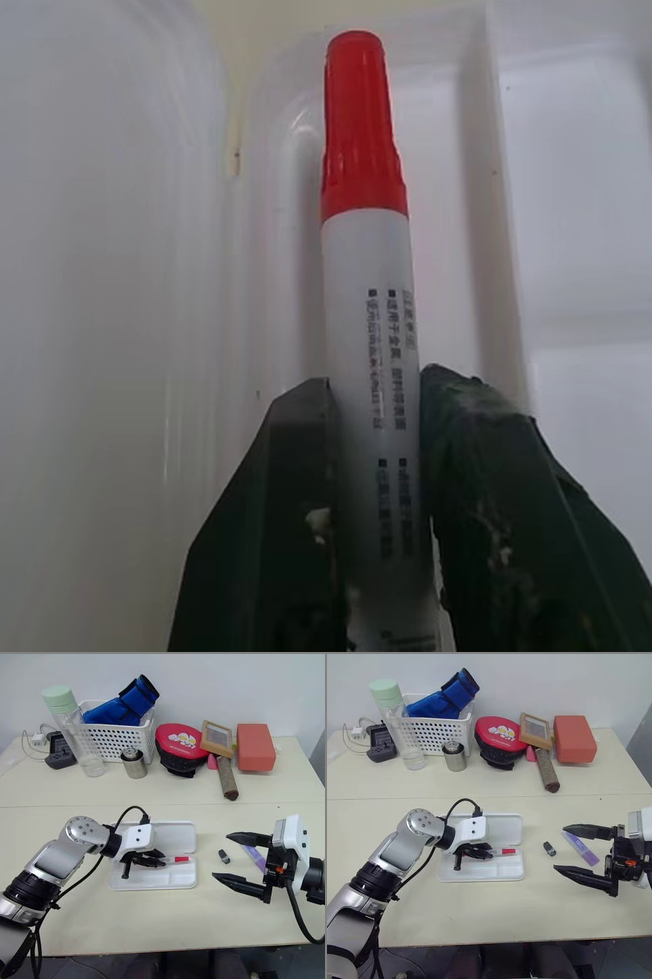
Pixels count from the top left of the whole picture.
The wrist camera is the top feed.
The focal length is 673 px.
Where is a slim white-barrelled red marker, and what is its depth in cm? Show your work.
Position in the image: (367, 286)
Endpoints: (334, 390), (420, 386)
Size in pixels = sqrt((420 - 334)^2 + (390 - 386)^2) = 86 px
True size ≈ 1.2 cm
Depth = focal length * true size / size in pixels = 673 * 1.2 / 86 = 9.4 cm
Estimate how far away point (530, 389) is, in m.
0.120
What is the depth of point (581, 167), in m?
0.132
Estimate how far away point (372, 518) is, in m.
0.084
